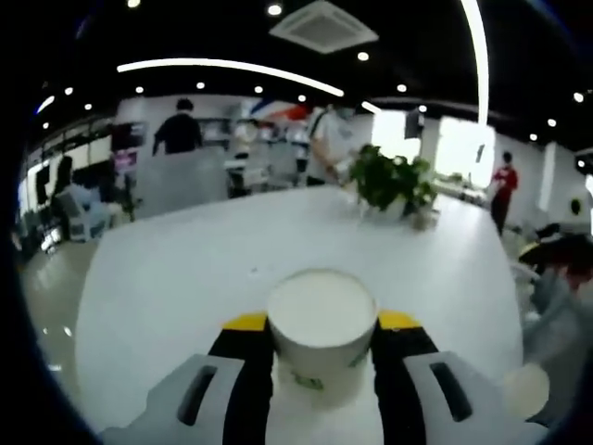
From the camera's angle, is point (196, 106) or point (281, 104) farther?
point (281, 104)

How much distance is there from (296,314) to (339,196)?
1059 mm

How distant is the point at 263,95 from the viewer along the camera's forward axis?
4.17 meters

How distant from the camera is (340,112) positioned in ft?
4.42

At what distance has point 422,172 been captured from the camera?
2.243 ft

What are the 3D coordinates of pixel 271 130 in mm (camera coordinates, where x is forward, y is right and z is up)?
(4504, -1169, 2500)

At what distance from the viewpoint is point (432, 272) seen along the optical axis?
1.482ft

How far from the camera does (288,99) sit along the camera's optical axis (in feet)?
15.12

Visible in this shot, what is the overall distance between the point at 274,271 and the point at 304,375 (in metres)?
0.35

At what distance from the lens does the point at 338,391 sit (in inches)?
3.47

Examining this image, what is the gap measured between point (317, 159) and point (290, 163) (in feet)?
3.69

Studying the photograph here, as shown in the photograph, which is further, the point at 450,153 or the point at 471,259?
the point at 450,153

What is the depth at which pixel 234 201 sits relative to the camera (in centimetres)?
89.0

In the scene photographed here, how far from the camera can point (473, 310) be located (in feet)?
1.01

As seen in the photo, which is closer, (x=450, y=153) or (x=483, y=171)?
(x=483, y=171)

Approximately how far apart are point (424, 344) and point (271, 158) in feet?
8.68

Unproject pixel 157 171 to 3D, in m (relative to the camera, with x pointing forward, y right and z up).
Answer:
(0.641, -0.717, 0.257)

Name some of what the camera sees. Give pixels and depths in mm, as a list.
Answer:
- white table [185,269]: 378 mm
